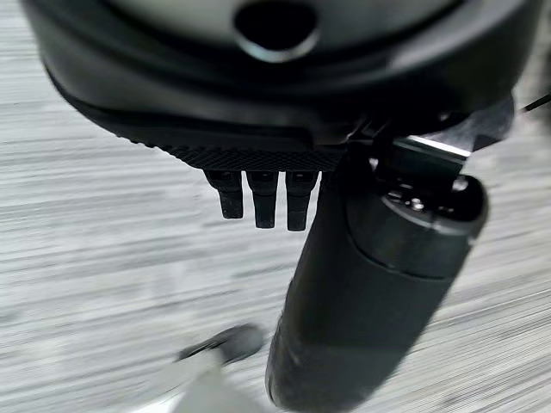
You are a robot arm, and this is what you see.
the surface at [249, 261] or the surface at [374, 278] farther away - the surface at [249, 261]
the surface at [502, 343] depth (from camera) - 69.1 centimeters
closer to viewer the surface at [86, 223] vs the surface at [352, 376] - the surface at [352, 376]
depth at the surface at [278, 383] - 10.6 centimeters
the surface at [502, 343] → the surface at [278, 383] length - 86.3 centimeters
